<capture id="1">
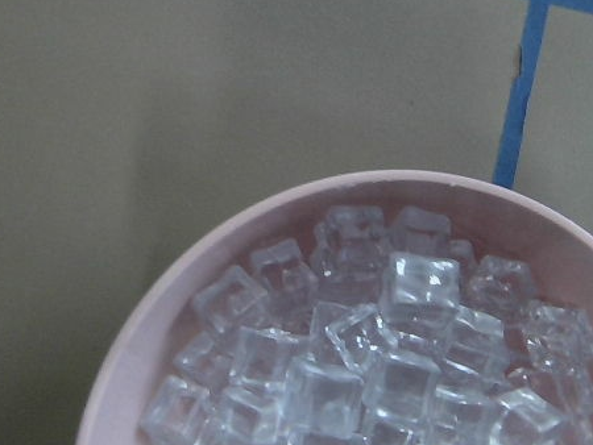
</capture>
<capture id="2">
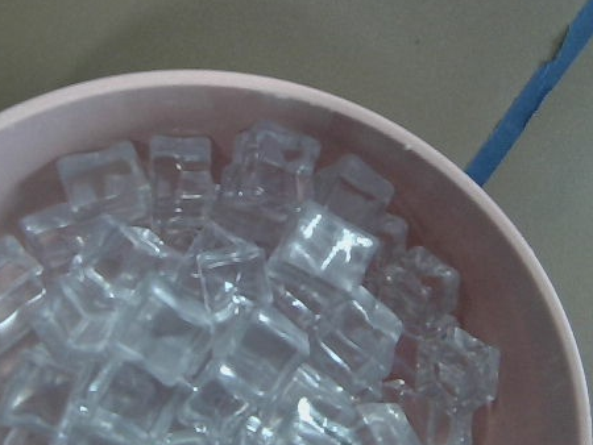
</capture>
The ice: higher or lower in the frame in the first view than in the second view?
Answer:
Lower
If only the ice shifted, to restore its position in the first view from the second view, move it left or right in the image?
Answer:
Right
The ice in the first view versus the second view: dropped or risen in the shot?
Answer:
Dropped
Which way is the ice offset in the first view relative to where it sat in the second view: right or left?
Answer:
Right
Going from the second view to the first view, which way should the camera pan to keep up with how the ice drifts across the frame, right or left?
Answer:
Right
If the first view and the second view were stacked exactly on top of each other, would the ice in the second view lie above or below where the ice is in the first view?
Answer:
Above
